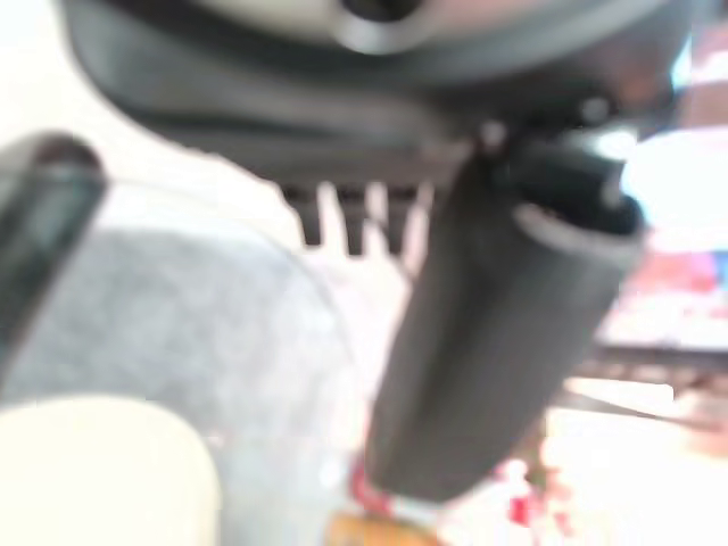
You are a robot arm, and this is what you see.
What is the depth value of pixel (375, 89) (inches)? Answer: Roughly 1.8 inches.
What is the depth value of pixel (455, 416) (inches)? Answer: Roughly 3.2 inches.
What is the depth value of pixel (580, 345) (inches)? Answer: Roughly 2.4 inches.
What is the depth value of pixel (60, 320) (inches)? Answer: Roughly 7.1 inches.
